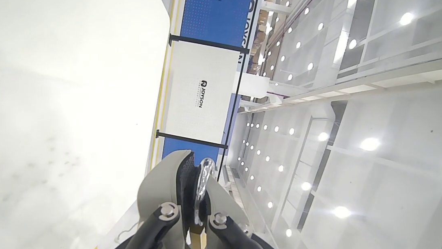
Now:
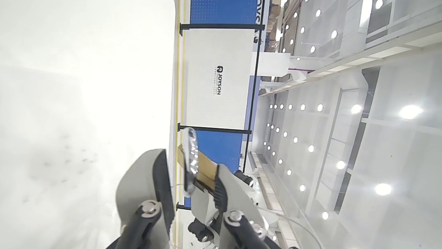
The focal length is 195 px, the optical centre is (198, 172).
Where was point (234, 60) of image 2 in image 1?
[217, 77]
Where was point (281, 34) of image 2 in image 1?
[263, 59]
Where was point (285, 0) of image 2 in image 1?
[270, 28]
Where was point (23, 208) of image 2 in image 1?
[1, 207]
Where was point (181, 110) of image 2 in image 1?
[162, 117]
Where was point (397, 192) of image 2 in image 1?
[354, 216]
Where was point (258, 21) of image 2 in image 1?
[243, 44]
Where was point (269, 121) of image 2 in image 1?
[244, 138]
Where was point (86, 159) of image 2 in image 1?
[68, 162]
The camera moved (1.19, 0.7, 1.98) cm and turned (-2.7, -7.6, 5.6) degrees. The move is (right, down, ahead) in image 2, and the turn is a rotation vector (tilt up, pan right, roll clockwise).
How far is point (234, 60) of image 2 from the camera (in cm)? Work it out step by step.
Match in image 1: (217, 77)
Lens distortion: small
With the camera's turn undone = (217, 77) rotated by (2.7, 7.6, -5.6) degrees = (234, 61)
Shift in y = 61 − 60 = 1 px, too small to triangulate
Depth by eye ≈ 270.9 cm
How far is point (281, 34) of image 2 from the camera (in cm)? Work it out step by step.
Match in image 1: (263, 59)
Lens distortion: small
With the camera's turn undone = (263, 59) rotated by (2.7, 7.6, -5.6) degrees = (283, 32)
Shift in x = 283 − 281 = 2 px, too small to triangulate
Depth by eye ≈ 1042.3 cm
